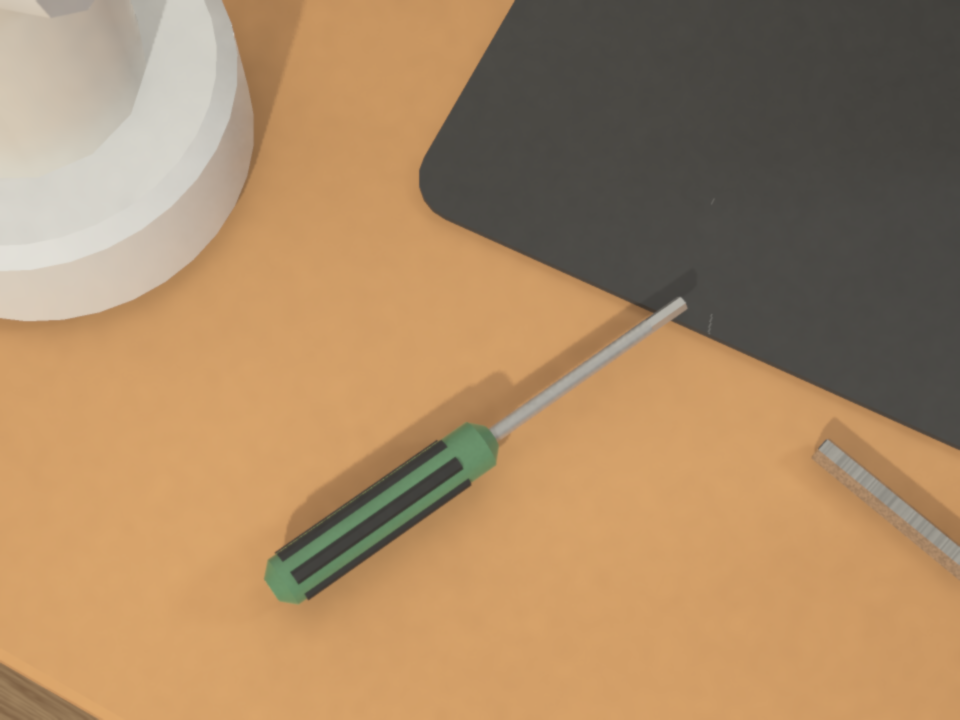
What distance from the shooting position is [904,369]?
35.6 centimetres

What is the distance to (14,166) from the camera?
0.333 metres

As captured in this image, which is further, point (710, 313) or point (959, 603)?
point (710, 313)

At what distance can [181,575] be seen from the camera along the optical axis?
34.2cm

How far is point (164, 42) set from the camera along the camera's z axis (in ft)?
1.149

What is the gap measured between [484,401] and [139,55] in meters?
0.107

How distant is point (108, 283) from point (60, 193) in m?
0.024

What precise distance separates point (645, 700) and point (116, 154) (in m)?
0.162

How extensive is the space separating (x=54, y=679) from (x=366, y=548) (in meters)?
0.072

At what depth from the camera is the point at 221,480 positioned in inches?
13.76

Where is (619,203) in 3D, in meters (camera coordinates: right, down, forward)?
(0.033, -0.037, 0.372)

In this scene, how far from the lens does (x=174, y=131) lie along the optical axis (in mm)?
342

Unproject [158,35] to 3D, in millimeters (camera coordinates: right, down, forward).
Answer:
(-71, -72, 351)

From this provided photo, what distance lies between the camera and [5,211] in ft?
1.099

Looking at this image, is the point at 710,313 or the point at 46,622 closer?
the point at 46,622

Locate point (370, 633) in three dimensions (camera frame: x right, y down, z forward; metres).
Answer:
(-0.023, 0.058, 0.337)

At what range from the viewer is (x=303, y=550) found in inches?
12.97

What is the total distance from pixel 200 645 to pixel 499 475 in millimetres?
74

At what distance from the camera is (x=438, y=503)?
0.337 meters

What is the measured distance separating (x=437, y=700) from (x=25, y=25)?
0.158 meters
